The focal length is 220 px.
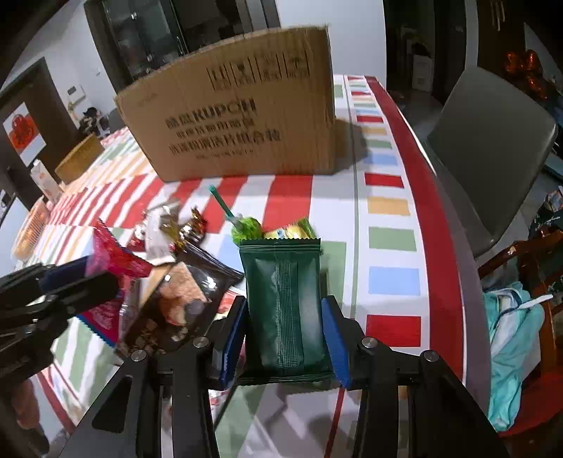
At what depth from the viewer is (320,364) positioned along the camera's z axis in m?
0.10

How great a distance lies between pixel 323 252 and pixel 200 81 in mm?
178

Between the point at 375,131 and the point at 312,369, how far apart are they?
28.9cm

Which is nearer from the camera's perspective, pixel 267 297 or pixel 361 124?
pixel 267 297

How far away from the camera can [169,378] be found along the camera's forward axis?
6.2cm

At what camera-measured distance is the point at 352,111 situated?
0.30 metres

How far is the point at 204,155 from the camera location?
0.21 meters

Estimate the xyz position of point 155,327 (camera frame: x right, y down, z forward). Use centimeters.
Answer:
(-9.7, 6.3, 13.2)

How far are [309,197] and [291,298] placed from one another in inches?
4.42

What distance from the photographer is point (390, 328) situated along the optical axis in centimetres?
12.5

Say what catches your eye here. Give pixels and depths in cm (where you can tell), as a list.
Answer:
- dark green packet [282, 275]: 12.2 cm
- dark biscuit packet [176, 303]: 14.3 cm
- wicker basket [79, 159]
- striped tablecloth [394, 211]: 17.4 cm
- grey chair [493, 152]

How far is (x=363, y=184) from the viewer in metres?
0.20

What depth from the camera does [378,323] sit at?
0.422 ft

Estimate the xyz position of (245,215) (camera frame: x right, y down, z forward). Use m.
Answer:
(-0.037, -0.025, 0.201)

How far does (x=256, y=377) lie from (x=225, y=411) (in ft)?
0.17

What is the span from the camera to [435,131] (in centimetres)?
51.6

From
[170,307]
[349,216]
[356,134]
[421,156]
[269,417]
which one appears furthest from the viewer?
[356,134]

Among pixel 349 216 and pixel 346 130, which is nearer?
pixel 349 216
